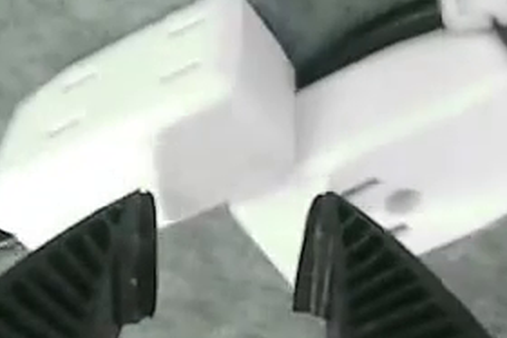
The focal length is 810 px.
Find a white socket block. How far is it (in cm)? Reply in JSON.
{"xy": [147, 120], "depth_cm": 12.9}
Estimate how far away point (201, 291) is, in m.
0.181
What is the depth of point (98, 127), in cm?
13.4
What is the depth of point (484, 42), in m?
0.132
